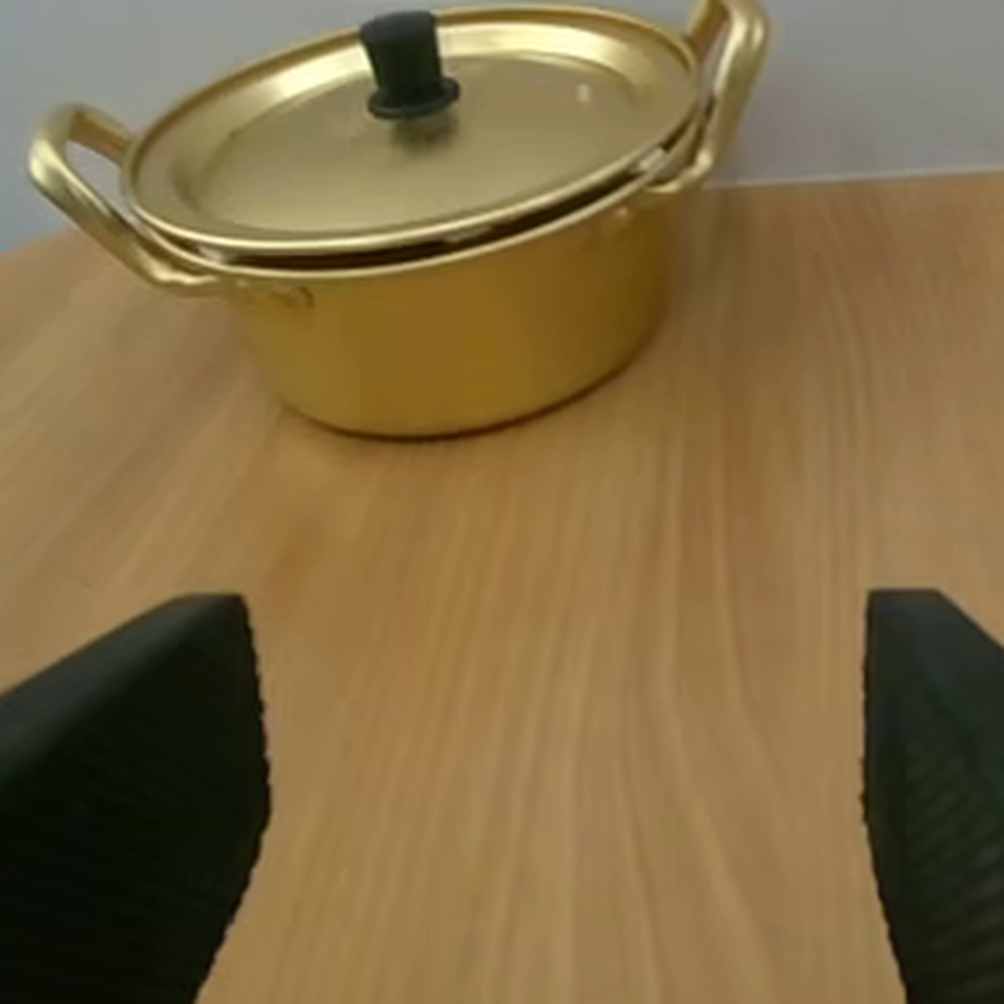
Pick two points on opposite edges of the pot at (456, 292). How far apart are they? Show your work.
Physical span ≈ 12.1 cm
Edges: (391, 14), (429, 435)
Apparent span = √((429 - 391)² + (435 - 14)²) = 423 px
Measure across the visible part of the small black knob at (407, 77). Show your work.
Physical span ≈ 3.1 cm
Edges: (395, 12), (416, 118)
Apparent span = √((416 - 395)² + (118 - 12)²) = 108 px
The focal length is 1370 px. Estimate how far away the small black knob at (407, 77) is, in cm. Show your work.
Depth = focal length × physical span / apparent span = 1370 × 3.1 / 108 = 39.3 cm
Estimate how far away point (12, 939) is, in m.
0.081
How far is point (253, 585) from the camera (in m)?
0.344
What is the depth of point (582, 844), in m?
0.267
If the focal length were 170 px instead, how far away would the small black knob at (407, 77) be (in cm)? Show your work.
Depth = focal length × physical span / apparent span = 170 × 3.1 / 108 = 4.9 cm
